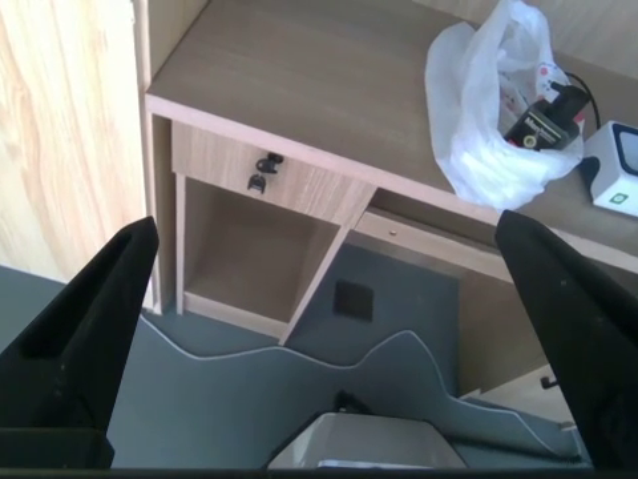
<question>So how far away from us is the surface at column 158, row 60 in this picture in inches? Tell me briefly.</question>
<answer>21.6 inches.</answer>
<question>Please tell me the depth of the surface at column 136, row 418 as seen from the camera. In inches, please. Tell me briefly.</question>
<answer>Depth: 37.2 inches.</answer>
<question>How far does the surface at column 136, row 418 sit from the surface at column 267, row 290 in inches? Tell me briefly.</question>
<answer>Roughly 16.4 inches in a straight line.</answer>
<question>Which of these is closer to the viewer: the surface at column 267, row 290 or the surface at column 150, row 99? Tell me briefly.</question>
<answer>The surface at column 150, row 99 is nearer the lens.</answer>
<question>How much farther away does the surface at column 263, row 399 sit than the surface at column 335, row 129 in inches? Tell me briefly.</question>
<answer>Roughly 17.8 inches farther from the camera.</answer>
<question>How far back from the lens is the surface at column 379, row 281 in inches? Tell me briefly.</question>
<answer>I'd estimate 52.6 inches.</answer>
